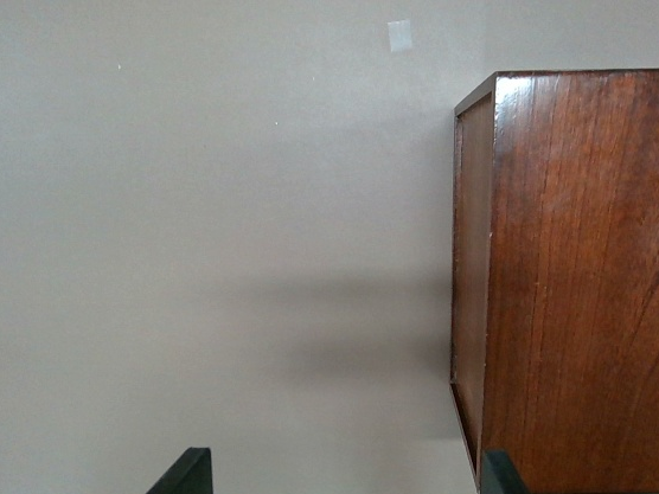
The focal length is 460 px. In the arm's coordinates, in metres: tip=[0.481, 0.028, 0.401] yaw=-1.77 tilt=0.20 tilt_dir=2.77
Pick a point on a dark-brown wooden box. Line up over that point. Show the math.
Dark-brown wooden box: pixel (602, 316)
Where the gripper would land: (378, 245)
Gap right in the picture ≈ 0.181 m
Gap up in the picture ≈ -0.018 m
Picture right, in the arm's axes = (cos(yaw), sin(yaw)) = (cos(-1.77), sin(-1.77)) = (-0.198, -0.980)
Picture up, in the arm's axes = (-sin(yaw), cos(yaw)) = (0.980, -0.198)
Move = gap right * picture right + gap up * picture up = 0.181 * (-0.198, -0.980) + (-0.018) * (0.980, -0.198) = (-0.053, -0.174) m
New position = tip + move = (0.481, 0.028) + (-0.053, -0.174) = (0.428, -0.146) m
Length of the move = sqrt((-0.053)^2 + (-0.174)^2) = 0.182 m
Lined up to begin with (within 0.02 m)? 0.182 >= 0.02, so no
